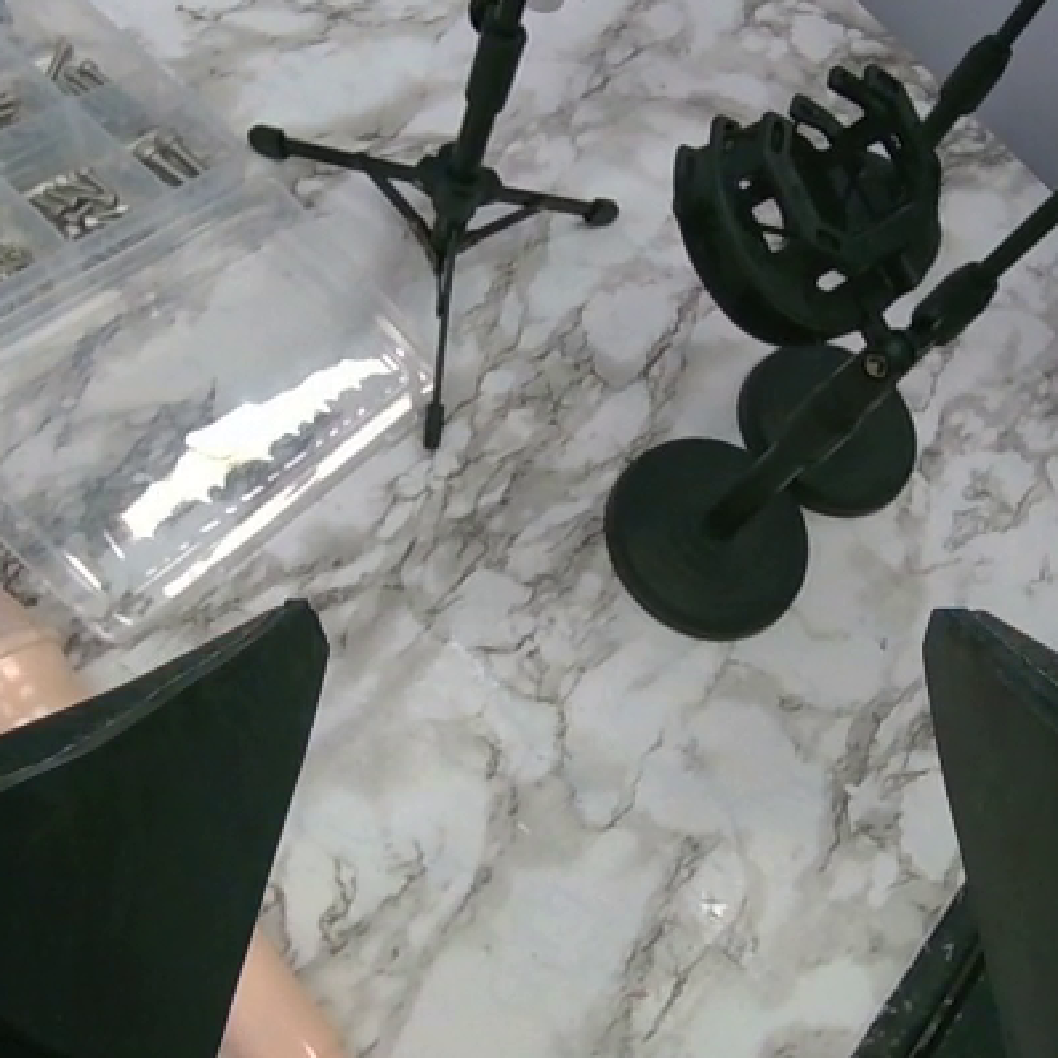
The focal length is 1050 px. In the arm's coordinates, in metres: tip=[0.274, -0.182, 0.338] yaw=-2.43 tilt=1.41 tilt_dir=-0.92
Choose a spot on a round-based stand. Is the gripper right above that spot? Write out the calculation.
Round-based stand: pixel (705, 586)
Where the gripper would land: (381, 932)
Gap right in the image ≈ 0.133 m
Gap up in the image ≈ 0.163 m
Image right, in the arm's axes = (cos(yaw), sin(yaw)) = (cos(-2.43), sin(-2.43)) = (-0.757, -0.653)
Image up, in the arm's axes = (-sin(yaw), cos(yaw)) = (0.653, -0.757)
Move = gap right * image right + gap up * image up = 0.133 * (-0.757, -0.653) + 0.163 * (0.653, -0.757) = (0.006, -0.210) m
Goal = tip + move = (0.274, -0.182) + (0.006, -0.210) = (0.280, -0.392) m
Distance to move = sqrt(0.006^2 + (-0.210)^2) = 0.210 m
Lined up (within 0.02 m)? 0.210 >= 0.02, so no
